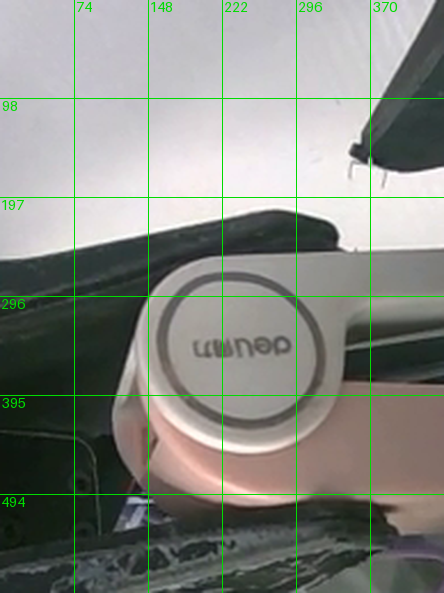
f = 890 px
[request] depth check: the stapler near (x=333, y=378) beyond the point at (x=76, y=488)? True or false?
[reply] false
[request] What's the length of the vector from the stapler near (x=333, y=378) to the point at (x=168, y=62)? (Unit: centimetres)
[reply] 21.7 centimeters
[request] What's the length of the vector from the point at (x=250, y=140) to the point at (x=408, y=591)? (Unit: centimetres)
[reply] 31.7 centimeters
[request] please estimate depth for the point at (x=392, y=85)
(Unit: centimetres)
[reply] 12.7 centimeters
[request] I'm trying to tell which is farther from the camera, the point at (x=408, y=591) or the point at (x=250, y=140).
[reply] the point at (x=408, y=591)
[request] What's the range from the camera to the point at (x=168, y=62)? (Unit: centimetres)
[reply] 30.4 centimeters
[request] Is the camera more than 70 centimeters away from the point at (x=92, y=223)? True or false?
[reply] false
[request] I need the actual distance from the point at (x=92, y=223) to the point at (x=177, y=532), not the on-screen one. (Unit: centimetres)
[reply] 27.3 centimeters
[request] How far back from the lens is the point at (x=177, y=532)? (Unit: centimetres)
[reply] 10.6 centimeters
